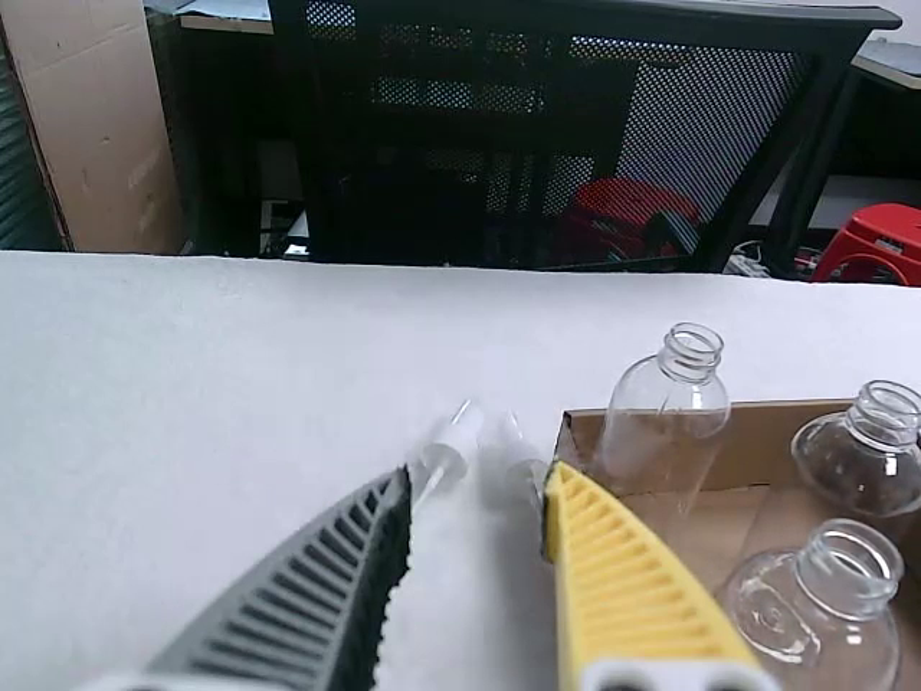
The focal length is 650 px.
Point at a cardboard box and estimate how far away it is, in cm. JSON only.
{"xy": [81, 51], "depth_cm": 112.2}
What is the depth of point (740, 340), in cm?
46.3
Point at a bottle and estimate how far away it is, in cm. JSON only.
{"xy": [667, 418], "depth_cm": 24.2}
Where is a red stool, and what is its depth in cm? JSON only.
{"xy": [881, 236], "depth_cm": 169.6}
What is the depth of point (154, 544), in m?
0.29
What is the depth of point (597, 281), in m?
0.52
